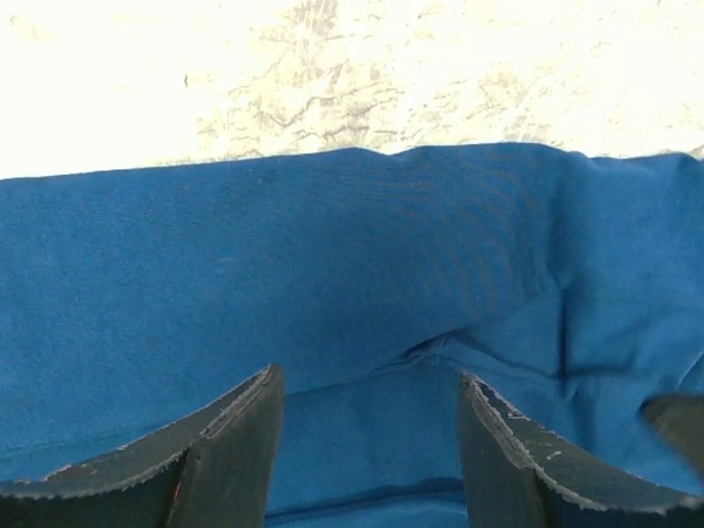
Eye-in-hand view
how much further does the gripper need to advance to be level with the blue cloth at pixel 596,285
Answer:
About 8.9 centimeters.
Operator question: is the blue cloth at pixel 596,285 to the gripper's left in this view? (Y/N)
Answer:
N
